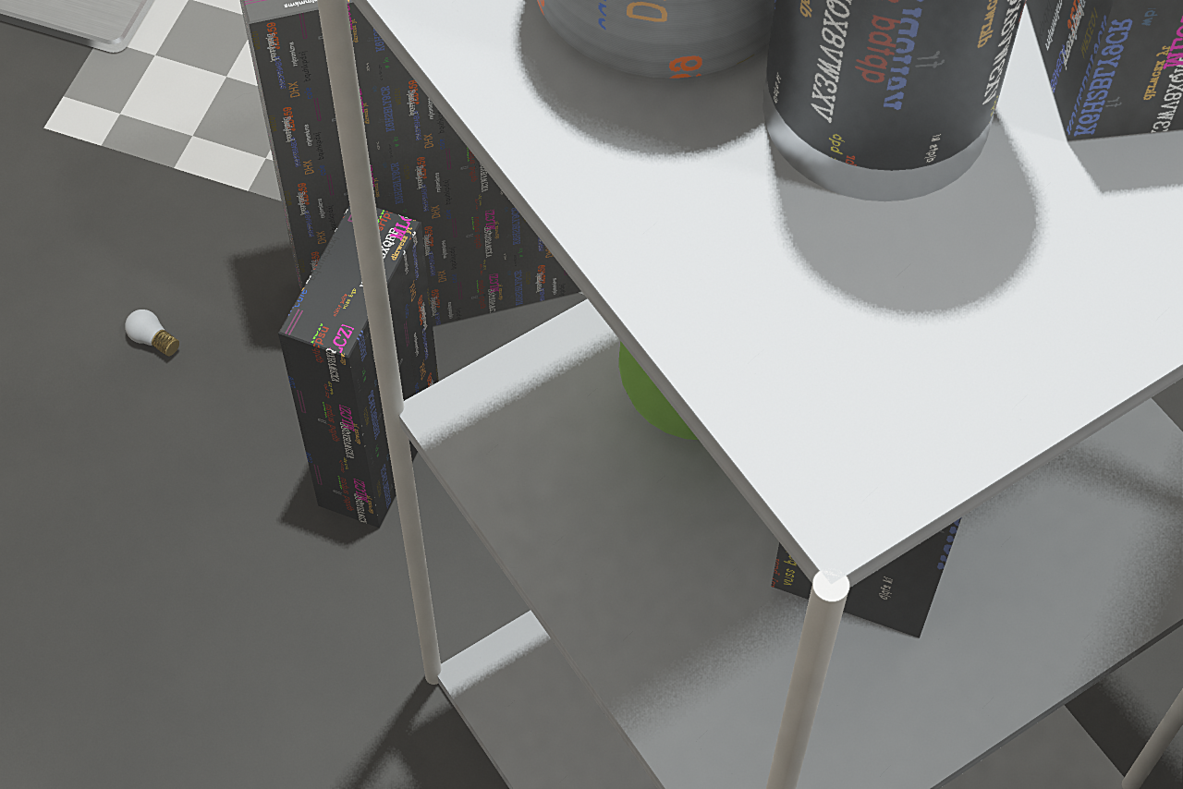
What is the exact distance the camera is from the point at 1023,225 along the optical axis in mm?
599

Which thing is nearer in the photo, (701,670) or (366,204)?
(366,204)

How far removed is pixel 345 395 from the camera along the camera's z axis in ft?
3.524

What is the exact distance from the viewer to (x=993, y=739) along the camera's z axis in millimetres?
824

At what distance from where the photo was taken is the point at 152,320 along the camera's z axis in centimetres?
124.9

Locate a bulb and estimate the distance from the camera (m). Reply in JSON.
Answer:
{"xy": [150, 332], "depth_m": 1.246}

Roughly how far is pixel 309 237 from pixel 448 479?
1.042ft

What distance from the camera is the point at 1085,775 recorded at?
1.117m

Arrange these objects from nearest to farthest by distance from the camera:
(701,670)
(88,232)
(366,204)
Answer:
1. (366,204)
2. (701,670)
3. (88,232)

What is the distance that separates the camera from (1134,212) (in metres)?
0.601

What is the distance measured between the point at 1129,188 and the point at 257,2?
1.718 ft

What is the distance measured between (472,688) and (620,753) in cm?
8.8

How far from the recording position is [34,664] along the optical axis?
1.157 meters

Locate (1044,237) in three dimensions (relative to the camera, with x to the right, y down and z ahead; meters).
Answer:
(0.129, -0.044, 0.597)

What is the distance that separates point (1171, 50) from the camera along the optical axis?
582 millimetres

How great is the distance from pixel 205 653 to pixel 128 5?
18.24 inches

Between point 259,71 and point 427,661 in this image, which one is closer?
point 259,71

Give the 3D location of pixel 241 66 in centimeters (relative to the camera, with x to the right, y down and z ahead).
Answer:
(-22.8, -21.4, 136.8)
